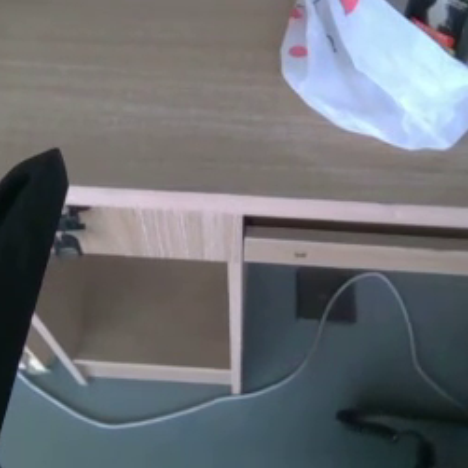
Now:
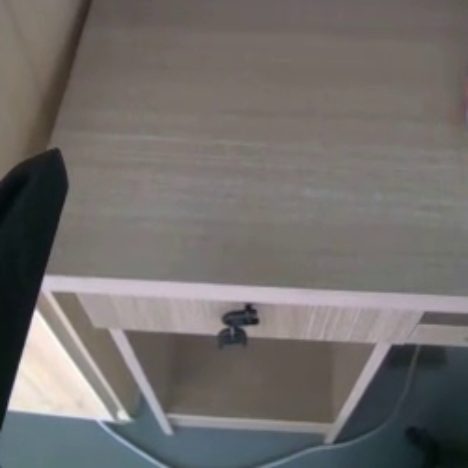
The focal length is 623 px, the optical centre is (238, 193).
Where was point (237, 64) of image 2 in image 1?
[88, 0]
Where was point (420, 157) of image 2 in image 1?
[241, 80]
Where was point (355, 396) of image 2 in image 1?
[236, 332]
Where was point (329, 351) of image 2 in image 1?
hidden
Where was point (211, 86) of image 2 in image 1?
[60, 18]
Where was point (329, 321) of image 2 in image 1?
[163, 234]
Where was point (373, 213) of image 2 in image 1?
[188, 126]
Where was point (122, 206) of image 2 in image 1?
out of view
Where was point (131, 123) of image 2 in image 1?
out of view
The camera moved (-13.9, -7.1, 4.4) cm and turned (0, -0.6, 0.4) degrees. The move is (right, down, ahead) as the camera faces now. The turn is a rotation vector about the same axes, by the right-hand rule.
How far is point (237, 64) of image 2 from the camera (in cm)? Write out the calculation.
Same point in image 1: (88, 0)
Lens distortion: small
With the camera's turn undone = (88, 0) rotated by (0, 0.6, -0.4) degrees = (94, 2)
Parallax in x = 94 − 237 = -143 px
Pixels from centre = 94 − 238 = -144 px
Depth = (focal length × move right − pixels from centre × move ahead) / parallax = (623 × (-13.9) − (-144) × 4.4) / (-143) = (-8659.7 − (-633.6)) / (-143) = -8026.1 / (-143) = 56.1 cm
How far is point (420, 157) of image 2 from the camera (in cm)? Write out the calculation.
Same point in image 1: (241, 80)
Lens distortion: small
With the camera's turn undone = (241, 80) rotated by (0, 0.6, -0.4) degrees = (247, 80)
Parallax in x = 247 − 420 = -173 px
Pixels from centre = 247 − 238 = 9 px
Depth = (focal length × move right − pixels from centre × move ahead) / parallax = (623 × (-13.9) − 9 × 4.4) / (-173) = (-8659.7 − 39.6) / (-173) = -8699.3 / (-173) = 50.3 cm
